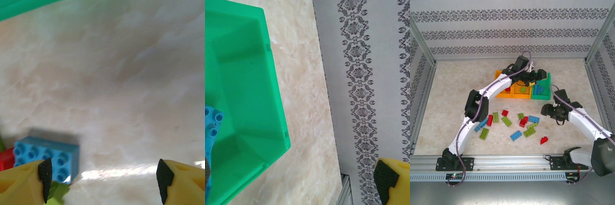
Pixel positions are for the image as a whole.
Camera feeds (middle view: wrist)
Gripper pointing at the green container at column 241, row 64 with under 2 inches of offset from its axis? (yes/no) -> No
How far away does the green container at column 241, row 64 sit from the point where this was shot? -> It's roughly 6.9 inches from the lens.
